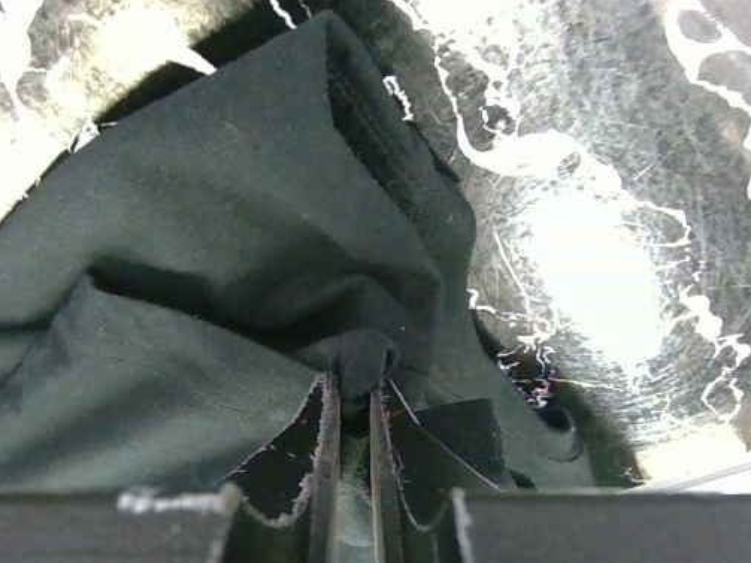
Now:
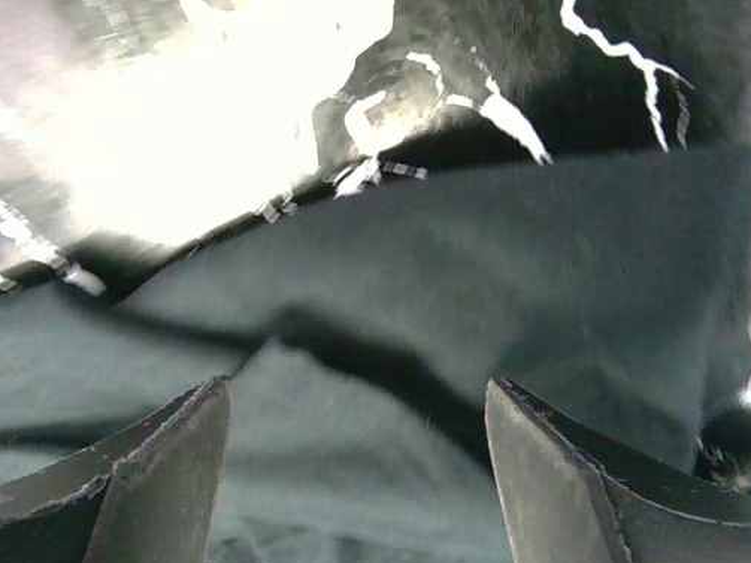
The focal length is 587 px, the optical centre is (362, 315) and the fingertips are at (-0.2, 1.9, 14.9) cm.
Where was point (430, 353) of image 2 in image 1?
[204, 277]
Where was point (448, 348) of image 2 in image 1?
[214, 268]
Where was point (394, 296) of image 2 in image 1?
[146, 228]
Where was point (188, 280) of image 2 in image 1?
out of view
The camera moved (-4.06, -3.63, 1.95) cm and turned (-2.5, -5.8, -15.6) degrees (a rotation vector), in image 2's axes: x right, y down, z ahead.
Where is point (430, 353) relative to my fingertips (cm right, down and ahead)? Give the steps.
Match in image 1: (204, 277)
Lens distortion: small
Corrected for the turn = (204, 277) rotated by (2.5, 5.8, 15.6) degrees = (284, 220)
Shift in x = 284 - 430 = -146 px
Pixels from centre = 284 - 362 = -78 px
Depth = (focal length · move right - pixels from centre · move ahead) / shift = (587 · (-4.06) - (-78) · 1.95) / (-146) = (-2383.22 - (-152.1)) / (-146) = -2231.12 / (-146) = 15.3 cm
Right of the camera = (x - centre x) · depth / focal length = (430 - 362) · 15.3 / 587 = 1.8 cm
Down from the camera = (y - centre y) · depth / focal length = (353 - 315) · 15.3 / 587 = 1.0 cm
From the fingertips = (right, down, depth) - fingertips = (1.8, 1.0, 15.3) - (-0.2, 1.9, 14.9) = (2.0, -0.9, 0.4) cm
Is that point where the fingertips would close? maybe
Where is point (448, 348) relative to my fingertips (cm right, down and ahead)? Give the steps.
Match in image 1: (214, 268)
Lens distortion: small
Corrected for the turn = (214, 268) rotated by (2.5, 5.8, 15.6) degrees = (296, 214)
Shift in x = 296 - 448 = -152 px
Pixels from centre = 296 - 362 = -66 px
Depth = (focal length · move right - pixels from centre · move ahead) / shift = (587 · (-4.06) - (-66) · 1.95) / (-152) = (-2383.22 - (-128.7)) / (-152) = -2254.52 / (-152) = 14.8 cm
Right of the camera = (x - centre x) · depth / focal length = (448 - 362) · 14.8 / 587 = 2.2 cm
Down from the camera = (y - centre y) · depth / focal length = (348 - 315) · 14.8 / 587 = 0.8 cm
From the fingertips = (right, down, depth) - fingertips = (2.2, 0.8, 14.8) - (-0.2, 1.9, 14.9) = (2.4, -1.1, -0.1) cm
Is that point where the fingertips would close? maybe
